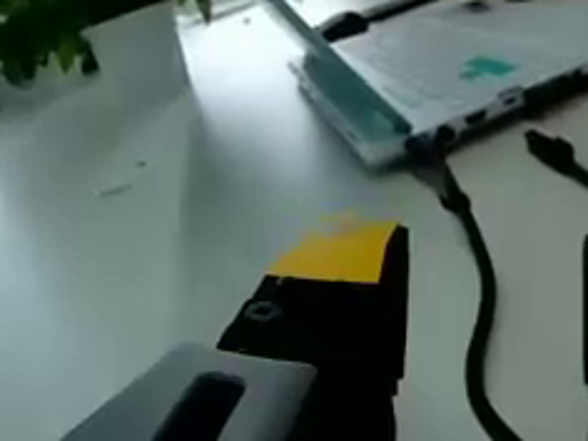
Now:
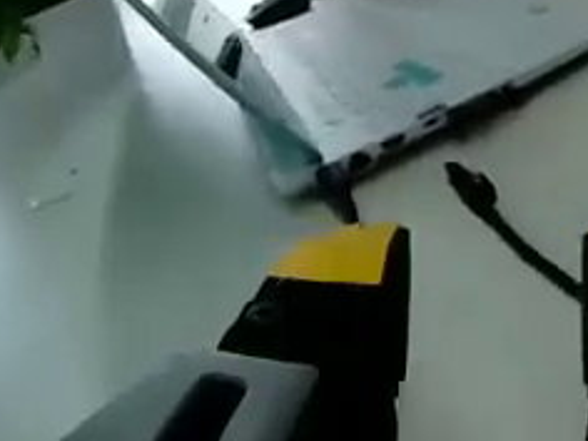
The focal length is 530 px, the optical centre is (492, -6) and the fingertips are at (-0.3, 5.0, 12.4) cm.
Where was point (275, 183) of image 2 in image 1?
[362, 154]
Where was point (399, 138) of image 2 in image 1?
[481, 114]
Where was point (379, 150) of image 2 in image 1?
[463, 125]
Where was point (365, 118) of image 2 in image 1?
[442, 101]
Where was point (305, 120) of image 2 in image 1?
[388, 101]
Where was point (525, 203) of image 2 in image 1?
out of view
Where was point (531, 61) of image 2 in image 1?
out of view
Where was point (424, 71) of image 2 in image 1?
[497, 64]
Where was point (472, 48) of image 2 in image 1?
[539, 47]
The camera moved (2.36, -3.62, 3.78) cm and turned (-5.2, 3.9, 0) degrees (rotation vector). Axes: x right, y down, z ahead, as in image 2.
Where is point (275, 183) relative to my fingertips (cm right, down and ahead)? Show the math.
In image 1: (362, 154)
Lens distortion: too large to triangulate
Depth ~ 26.2 cm
Right of the camera ~ -12.0 cm
Down from the camera ~ 10.5 cm
From the fingertips = (right, down, depth) - fingertips = (-12.0, 10.5, 26.2) - (-0.3, 5.0, 12.4) = (-11.7, 5.5, 13.8) cm
Between the fingers? no
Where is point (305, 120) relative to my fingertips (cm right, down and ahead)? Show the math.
In image 1: (388, 101)
Lens distortion: too large to triangulate
Depth ~ 32.0 cm
Right of the camera ~ -12.1 cm
Down from the camera ~ 8.2 cm
From the fingertips = (right, down, depth) - fingertips = (-12.1, 8.2, 32.0) - (-0.3, 5.0, 12.4) = (-11.8, 3.2, 19.6) cm
Between the fingers? no
